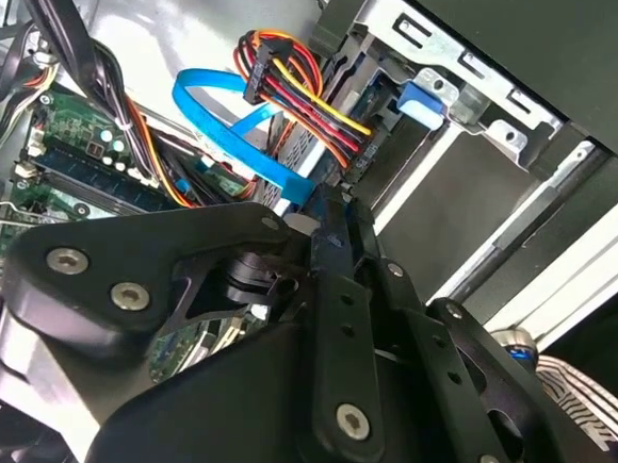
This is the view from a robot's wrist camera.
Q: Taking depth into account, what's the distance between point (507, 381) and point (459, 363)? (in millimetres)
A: 22
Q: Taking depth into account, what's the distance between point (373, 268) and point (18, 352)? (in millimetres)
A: 86
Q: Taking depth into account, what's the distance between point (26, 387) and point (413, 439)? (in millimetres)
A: 69
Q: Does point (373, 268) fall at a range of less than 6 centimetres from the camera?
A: no
